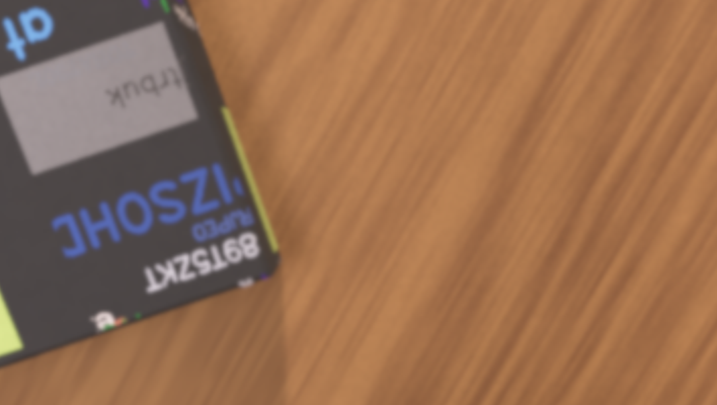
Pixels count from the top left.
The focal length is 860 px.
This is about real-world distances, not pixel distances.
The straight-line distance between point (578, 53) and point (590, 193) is 2.2 centimetres.
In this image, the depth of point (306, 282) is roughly 14.2 centimetres.
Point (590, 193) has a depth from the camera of 14.2 centimetres.
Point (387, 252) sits 14.2 centimetres from the camera.
